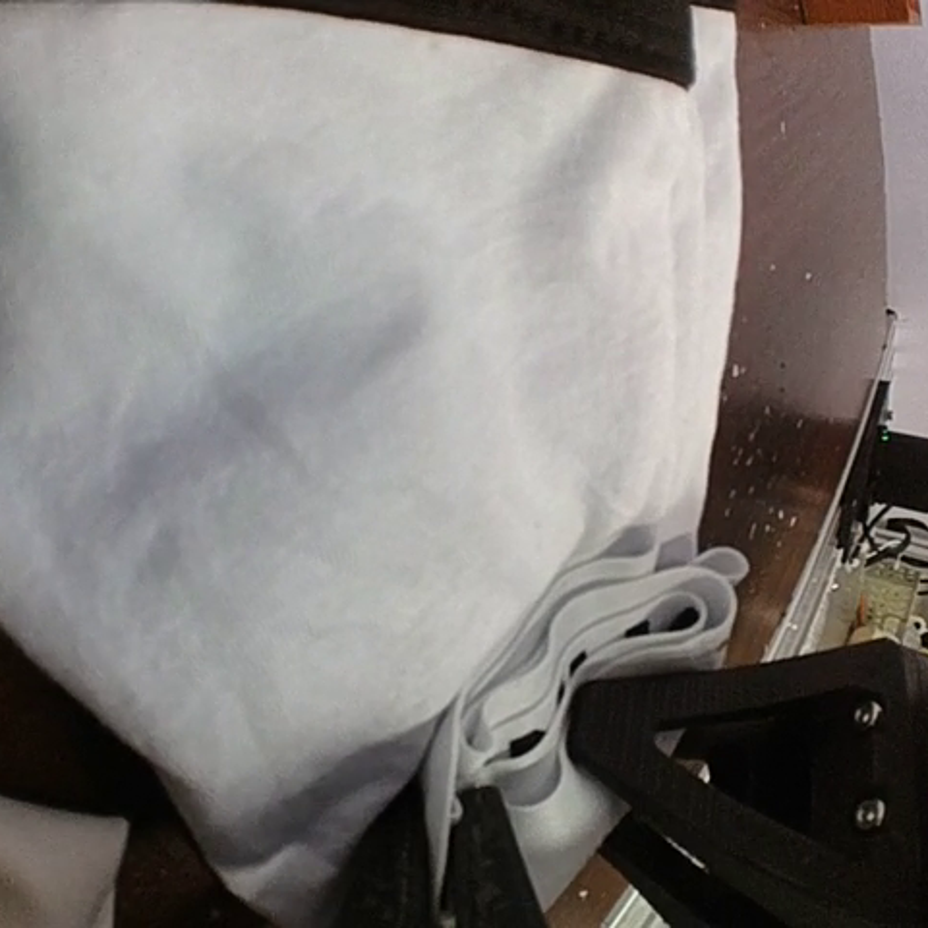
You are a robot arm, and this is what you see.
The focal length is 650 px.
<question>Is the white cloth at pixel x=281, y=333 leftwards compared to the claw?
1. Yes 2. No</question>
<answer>1. Yes</answer>
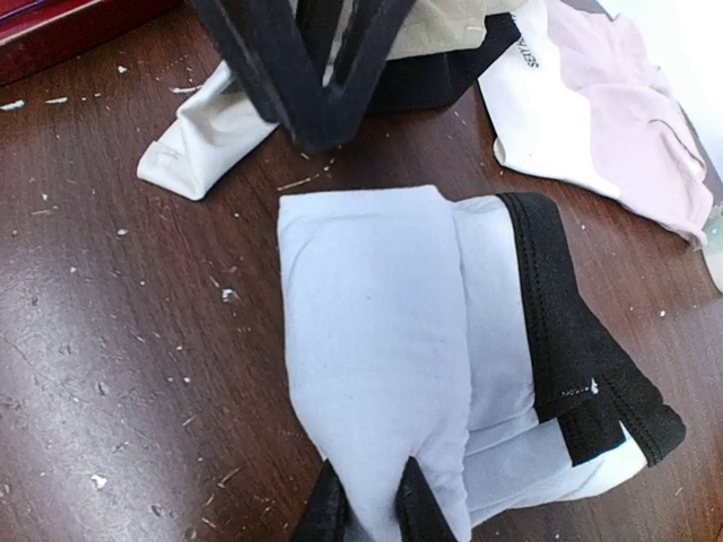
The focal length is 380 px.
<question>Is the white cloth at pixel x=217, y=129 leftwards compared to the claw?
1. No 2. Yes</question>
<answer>2. Yes</answer>
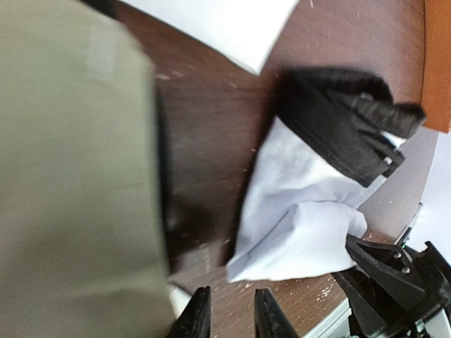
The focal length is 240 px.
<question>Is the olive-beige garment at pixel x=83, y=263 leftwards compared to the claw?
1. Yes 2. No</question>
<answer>1. Yes</answer>
